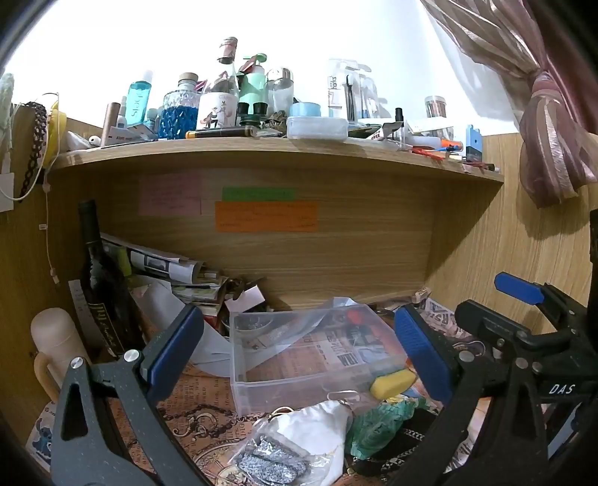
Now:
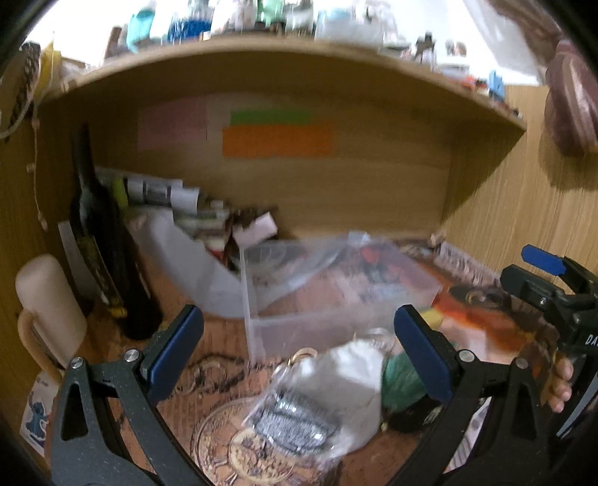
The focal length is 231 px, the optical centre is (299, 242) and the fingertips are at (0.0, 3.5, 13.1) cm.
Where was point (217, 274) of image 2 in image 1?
[211, 337]
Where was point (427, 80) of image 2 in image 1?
[394, 160]
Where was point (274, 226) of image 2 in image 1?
[262, 297]
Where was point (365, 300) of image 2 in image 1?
[345, 361]
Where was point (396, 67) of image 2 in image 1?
[362, 154]
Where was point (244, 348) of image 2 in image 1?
[232, 403]
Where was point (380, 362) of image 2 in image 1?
[346, 419]
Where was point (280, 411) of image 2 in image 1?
[258, 454]
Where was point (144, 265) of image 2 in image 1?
[146, 328]
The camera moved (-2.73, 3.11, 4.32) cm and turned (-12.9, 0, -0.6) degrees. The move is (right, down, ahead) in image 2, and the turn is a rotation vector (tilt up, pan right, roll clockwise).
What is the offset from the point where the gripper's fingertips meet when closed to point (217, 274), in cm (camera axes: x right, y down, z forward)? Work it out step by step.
Same point in image 1: (211, 337)
Lens distortion: too large to triangulate
Depth by eye: about 33.9 cm
Right of the camera: about -12.6 cm
Down from the camera: about 5.0 cm
Offset = (right, down, depth) - fingertips = (-12.6, 5.0, 33.9) - (0.0, 3.5, 13.1) = (-12.6, 1.5, 20.8) cm
Is that point where the fingertips would close? no
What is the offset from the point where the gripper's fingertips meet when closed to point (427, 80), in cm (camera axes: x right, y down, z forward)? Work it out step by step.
Same point in image 1: (394, 160)
Lens distortion: too large to triangulate
Depth by eye: about 18.2 cm
Right of the camera: about 14.5 cm
Down from the camera: about -18.4 cm
Offset = (right, down, depth) - fingertips = (14.5, -18.4, 18.2) - (0.0, 3.5, 13.1) = (14.5, -21.9, 5.1) cm
Is that point where the fingertips would close? no
